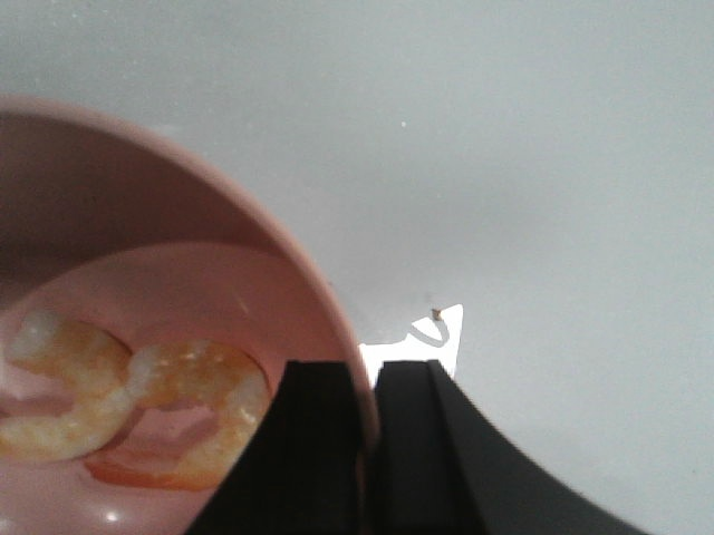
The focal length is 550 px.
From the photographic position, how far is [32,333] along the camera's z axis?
156mm

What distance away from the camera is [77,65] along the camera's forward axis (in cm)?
14.9

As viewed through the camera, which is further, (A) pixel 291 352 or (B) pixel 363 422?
(A) pixel 291 352

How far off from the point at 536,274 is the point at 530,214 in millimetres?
19

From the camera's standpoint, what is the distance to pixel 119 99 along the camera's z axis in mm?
151

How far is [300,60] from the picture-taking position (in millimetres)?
153

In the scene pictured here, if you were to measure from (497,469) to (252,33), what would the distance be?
4.97 inches

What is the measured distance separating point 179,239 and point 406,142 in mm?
71

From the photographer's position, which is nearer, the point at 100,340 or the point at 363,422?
the point at 363,422

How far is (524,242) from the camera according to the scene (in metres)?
0.17

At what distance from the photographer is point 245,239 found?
0.16 meters

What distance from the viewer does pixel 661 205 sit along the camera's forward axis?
170 millimetres

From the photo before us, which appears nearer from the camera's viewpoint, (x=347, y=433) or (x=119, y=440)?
(x=347, y=433)

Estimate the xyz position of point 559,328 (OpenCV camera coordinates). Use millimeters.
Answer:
(65, 23, 174)

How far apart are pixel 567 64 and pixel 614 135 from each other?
26mm

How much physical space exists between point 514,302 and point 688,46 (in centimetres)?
9.0

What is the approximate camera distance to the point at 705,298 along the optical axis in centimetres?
17.7

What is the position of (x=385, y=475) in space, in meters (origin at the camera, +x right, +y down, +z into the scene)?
(0.005, 0.032, 0.080)

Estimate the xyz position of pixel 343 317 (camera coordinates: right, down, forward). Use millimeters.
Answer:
(-3, 19, 164)

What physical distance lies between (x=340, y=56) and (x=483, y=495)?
0.401 feet

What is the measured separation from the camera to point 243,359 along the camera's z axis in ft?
0.53
